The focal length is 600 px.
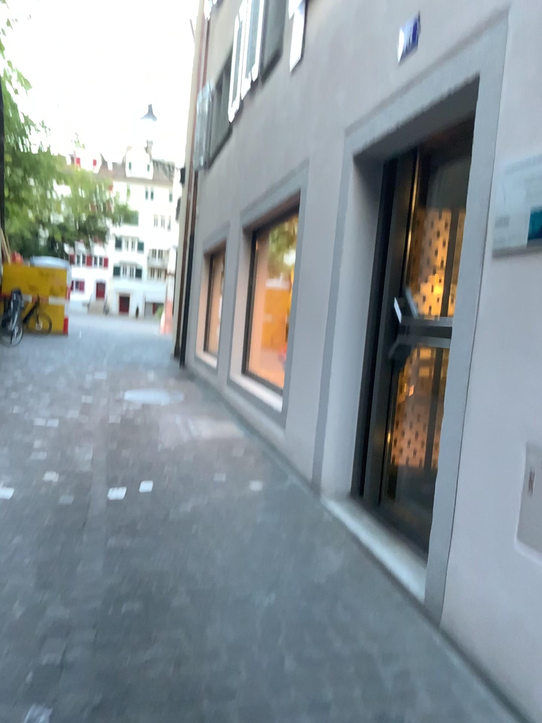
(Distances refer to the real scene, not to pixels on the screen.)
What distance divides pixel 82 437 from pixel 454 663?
3520 mm

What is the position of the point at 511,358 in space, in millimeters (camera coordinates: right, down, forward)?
(788, 17, 1979)

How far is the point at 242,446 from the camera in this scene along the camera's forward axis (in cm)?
498

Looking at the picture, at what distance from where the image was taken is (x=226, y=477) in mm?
4086

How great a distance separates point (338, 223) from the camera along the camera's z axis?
12.4ft

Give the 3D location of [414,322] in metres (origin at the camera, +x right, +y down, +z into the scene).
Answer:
(0.83, -0.18, 3.46)

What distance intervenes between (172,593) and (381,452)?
1.68m

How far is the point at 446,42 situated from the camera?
2.53m

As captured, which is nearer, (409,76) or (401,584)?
(401,584)

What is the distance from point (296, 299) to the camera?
4359mm

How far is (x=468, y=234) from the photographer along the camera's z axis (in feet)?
7.09

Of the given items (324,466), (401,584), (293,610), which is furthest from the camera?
(324,466)

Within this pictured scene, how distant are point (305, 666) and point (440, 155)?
8.78 ft

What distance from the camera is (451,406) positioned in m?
2.30

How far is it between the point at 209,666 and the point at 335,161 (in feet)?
9.60

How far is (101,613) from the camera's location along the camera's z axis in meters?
2.32

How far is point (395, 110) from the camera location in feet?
9.86

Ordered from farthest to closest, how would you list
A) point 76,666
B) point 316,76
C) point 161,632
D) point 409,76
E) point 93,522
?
point 316,76
point 93,522
point 409,76
point 161,632
point 76,666

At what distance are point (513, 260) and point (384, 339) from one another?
1528 mm

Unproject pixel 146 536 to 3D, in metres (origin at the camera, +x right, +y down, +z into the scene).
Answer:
(-0.62, 0.92, 3.05)

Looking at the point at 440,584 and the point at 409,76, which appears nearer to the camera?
the point at 440,584

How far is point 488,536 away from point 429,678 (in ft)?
1.69

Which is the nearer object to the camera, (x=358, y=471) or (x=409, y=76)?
(x=409, y=76)
